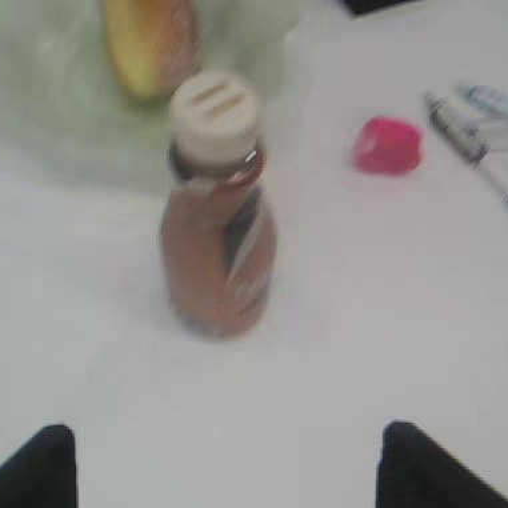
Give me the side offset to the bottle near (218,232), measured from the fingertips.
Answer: 0.2 cm left
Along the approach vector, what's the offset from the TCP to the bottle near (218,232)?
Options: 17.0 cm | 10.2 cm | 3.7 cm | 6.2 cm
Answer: 17.0 cm
